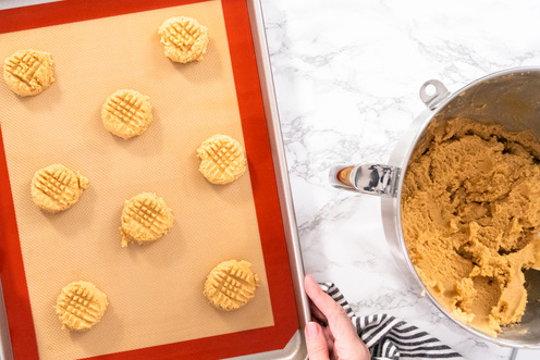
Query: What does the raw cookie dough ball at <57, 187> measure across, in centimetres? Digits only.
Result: 6.3
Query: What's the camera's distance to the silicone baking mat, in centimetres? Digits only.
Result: 79.9
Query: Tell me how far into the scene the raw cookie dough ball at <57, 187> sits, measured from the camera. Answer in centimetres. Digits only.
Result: 77.3
